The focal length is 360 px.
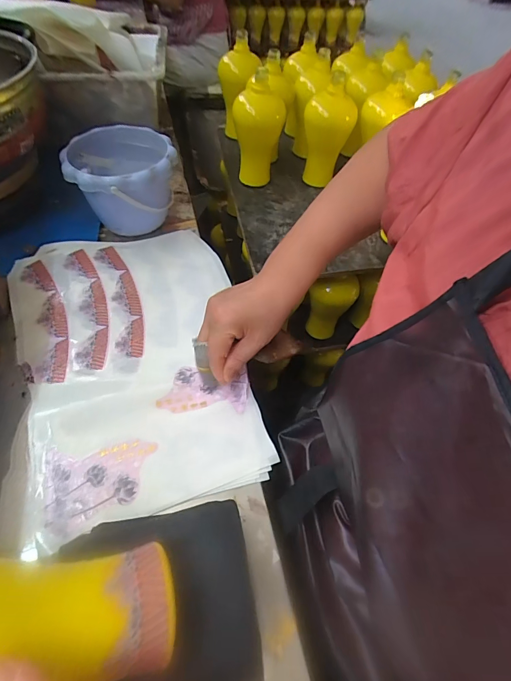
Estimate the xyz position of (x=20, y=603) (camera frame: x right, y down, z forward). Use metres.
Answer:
(-0.129, 0.145, 0.200)

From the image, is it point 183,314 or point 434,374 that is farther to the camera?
point 183,314

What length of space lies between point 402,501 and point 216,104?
8.381 ft

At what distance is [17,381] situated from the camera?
423 mm

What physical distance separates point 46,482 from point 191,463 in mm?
140

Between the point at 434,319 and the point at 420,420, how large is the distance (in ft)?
0.205

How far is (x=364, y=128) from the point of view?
796 millimetres

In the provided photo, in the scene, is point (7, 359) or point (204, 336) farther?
point (7, 359)

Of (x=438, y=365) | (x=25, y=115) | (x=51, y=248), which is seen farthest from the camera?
(x=51, y=248)

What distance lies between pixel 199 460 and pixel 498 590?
269mm

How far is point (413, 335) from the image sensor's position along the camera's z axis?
0.237 m

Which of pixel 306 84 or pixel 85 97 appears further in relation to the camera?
pixel 306 84

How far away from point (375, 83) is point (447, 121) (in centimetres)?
73.1

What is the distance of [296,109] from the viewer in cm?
88.5

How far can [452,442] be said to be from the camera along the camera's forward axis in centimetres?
19.9

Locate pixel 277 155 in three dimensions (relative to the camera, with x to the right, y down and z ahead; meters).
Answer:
(0.056, -0.464, 0.916)

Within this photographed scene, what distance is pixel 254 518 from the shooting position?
13.76 inches

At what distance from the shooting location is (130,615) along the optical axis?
21.2 cm

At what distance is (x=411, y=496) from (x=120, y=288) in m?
0.440

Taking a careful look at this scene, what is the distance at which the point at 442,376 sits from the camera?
0.208 m

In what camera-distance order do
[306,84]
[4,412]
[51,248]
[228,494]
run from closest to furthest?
[228,494] → [4,412] → [51,248] → [306,84]

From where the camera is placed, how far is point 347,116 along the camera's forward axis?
75.2 centimetres

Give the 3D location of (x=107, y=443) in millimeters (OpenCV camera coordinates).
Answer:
(-155, 108, 382)
